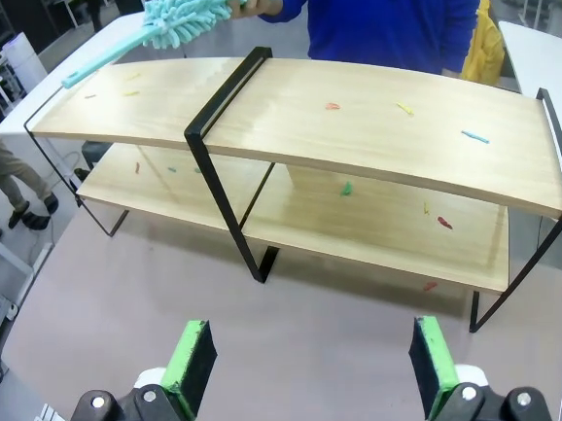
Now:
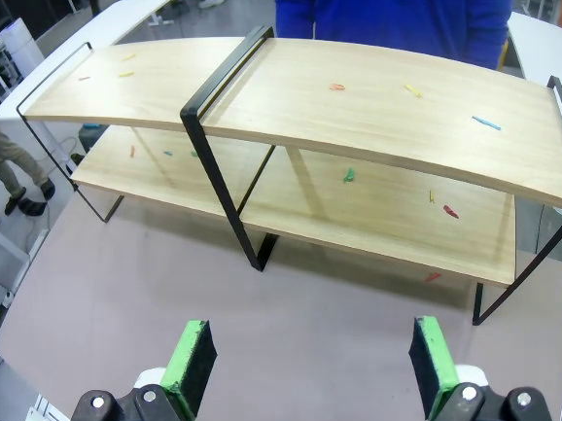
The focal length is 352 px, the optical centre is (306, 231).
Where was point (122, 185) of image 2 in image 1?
[126, 200]
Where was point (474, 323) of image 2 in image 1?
[471, 330]
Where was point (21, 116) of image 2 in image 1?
[29, 132]
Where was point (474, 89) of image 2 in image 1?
[464, 105]
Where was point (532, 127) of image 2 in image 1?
[520, 139]
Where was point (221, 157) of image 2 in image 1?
[223, 173]
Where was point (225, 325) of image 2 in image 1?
[227, 333]
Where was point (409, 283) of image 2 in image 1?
[407, 293]
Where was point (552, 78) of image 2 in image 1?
[541, 90]
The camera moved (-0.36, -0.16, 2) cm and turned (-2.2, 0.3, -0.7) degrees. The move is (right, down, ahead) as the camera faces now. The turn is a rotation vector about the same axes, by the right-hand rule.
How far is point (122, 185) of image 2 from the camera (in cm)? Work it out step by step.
Same point in image 1: (126, 200)
Lens distortion: too large to triangulate
Estimated depth: about 56.8 cm
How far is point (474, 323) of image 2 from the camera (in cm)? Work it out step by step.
Same point in image 1: (471, 330)
Lens distortion: too large to triangulate
Estimated depth: about 53.3 cm
